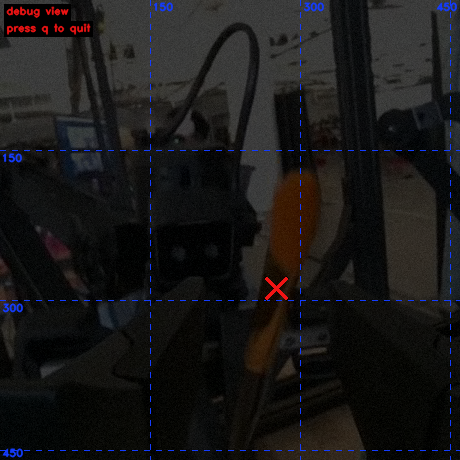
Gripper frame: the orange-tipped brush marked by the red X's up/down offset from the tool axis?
1.7 cm up
